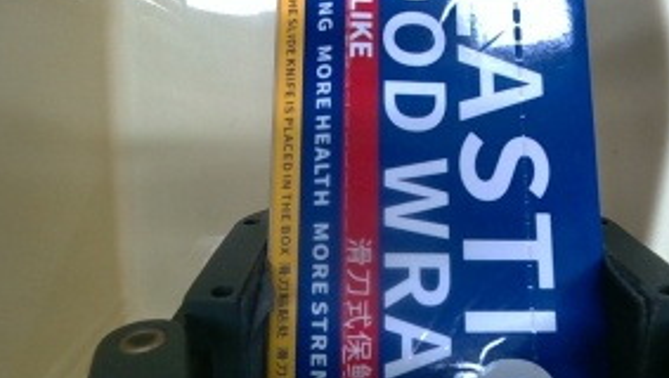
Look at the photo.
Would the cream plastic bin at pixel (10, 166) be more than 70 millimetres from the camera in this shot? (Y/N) Y.
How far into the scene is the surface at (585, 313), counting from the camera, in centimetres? 7.6 centimetres.
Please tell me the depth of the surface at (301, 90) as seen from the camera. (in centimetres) 8.6 centimetres.
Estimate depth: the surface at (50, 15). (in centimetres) 18.1 centimetres.
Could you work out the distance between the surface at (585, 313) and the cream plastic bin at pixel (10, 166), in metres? 0.156 metres.
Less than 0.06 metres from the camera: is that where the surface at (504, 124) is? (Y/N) N.
